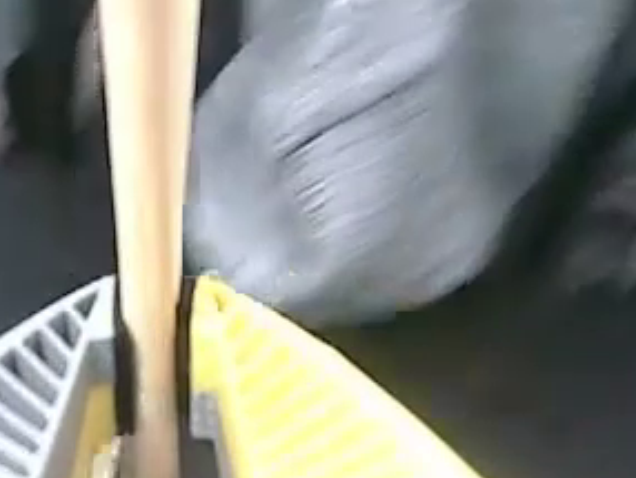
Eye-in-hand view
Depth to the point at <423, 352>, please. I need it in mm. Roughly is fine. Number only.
516
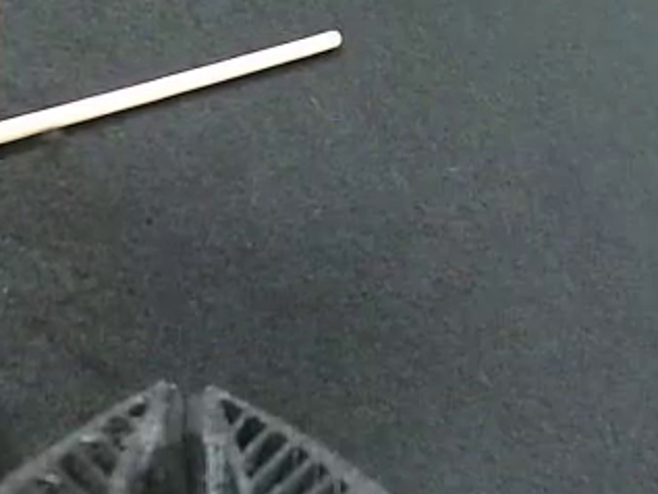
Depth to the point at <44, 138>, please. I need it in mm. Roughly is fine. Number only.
250
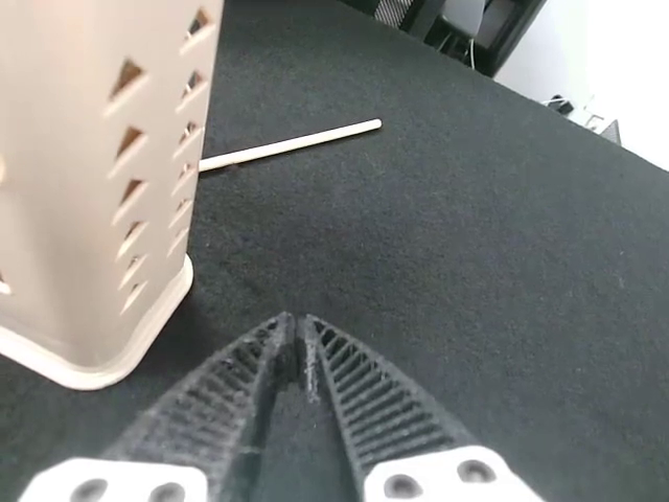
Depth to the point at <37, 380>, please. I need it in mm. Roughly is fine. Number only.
166
